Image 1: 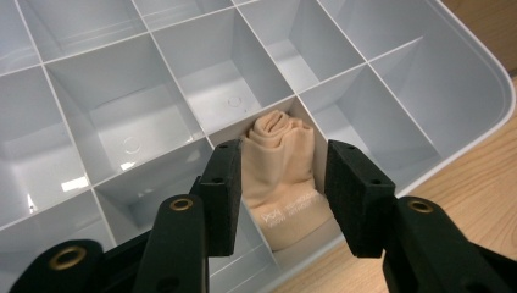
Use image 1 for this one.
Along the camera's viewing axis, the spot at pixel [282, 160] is 6.1 inches out.
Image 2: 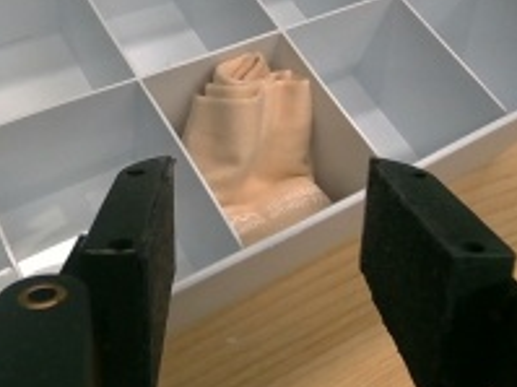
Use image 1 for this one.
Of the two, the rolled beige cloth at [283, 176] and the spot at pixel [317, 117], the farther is the spot at pixel [317, 117].
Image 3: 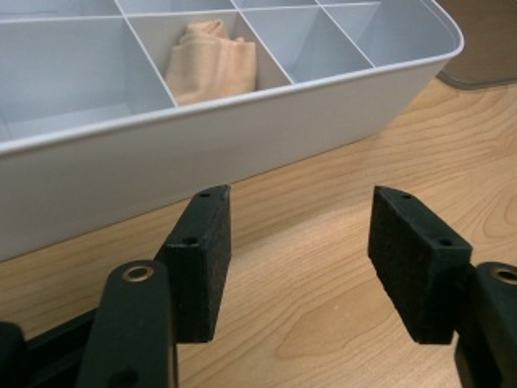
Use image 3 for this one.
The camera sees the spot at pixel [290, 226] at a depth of 7.8 inches.
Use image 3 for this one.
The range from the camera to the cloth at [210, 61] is 6.7 inches.
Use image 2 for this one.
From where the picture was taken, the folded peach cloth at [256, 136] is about 8.0 inches away.
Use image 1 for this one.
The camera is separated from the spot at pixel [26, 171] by 7.0 inches.
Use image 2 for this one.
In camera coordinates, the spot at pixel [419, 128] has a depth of 10.4 inches.
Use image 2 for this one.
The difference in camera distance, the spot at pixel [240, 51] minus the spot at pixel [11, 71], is -1.3 inches.
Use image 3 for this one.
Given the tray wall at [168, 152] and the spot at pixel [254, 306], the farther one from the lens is the spot at pixel [254, 306].
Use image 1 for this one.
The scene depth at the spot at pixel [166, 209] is 2.6 inches.
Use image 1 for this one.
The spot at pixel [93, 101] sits 7.5 inches from the camera.
